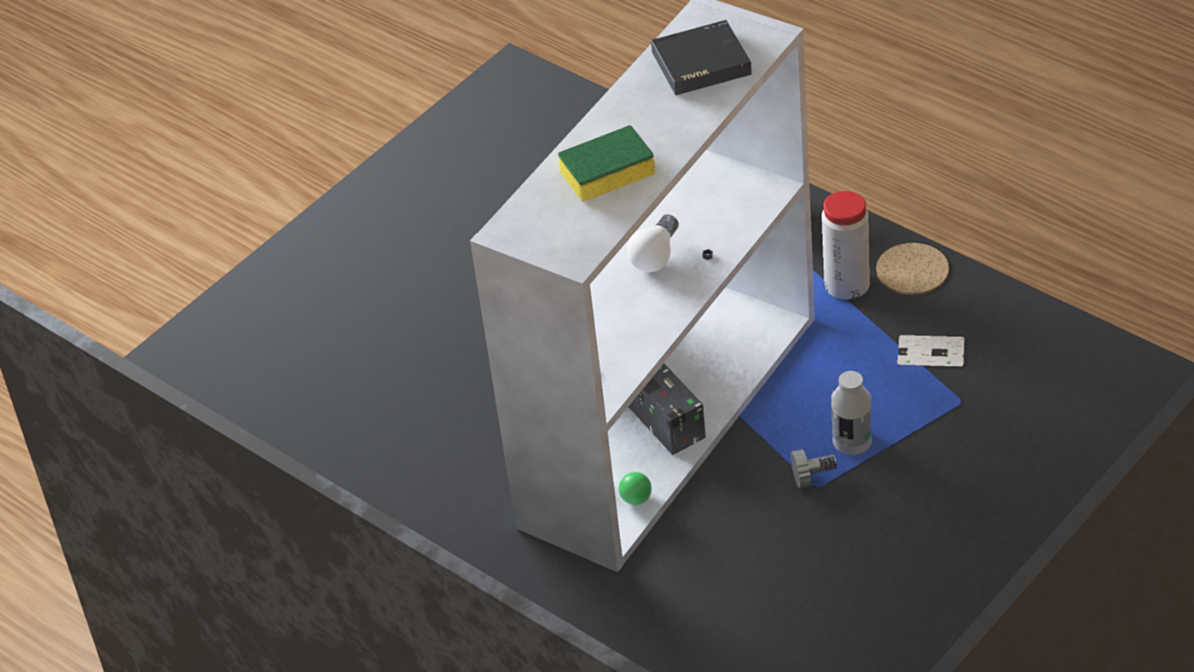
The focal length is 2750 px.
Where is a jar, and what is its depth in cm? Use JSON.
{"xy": [845, 245], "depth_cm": 365.9}
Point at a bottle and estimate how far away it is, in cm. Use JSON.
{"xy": [851, 414], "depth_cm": 348.4}
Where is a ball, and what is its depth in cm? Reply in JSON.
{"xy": [634, 488], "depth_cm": 345.9}
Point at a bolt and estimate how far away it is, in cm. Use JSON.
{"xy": [809, 466], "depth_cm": 348.7}
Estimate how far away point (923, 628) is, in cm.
333.2
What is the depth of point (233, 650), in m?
3.671
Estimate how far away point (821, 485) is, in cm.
350.5
